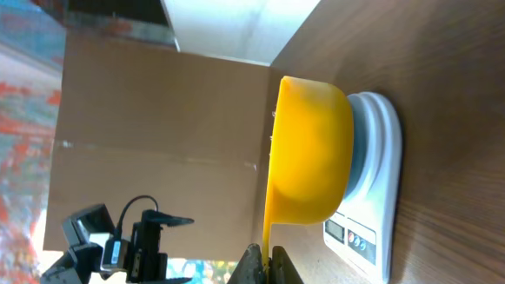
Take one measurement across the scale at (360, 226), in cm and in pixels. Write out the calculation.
True size: about 21.7 cm
Edges: (355, 268), (371, 93)
Apparent size = sqrt((371 - 355)^2 + (268 - 93)^2) = 176 px
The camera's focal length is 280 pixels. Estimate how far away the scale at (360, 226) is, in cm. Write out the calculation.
Distance from the camera = focal length * true size / apparent size = 280 * 21.7 / 176 = 34.5 cm
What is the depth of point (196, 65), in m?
1.104
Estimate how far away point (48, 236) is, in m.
1.032
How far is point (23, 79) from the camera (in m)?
2.207
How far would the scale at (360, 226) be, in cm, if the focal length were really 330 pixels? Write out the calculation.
Distance from the camera = focal length * true size / apparent size = 330 * 21.7 / 176 = 40.7 cm
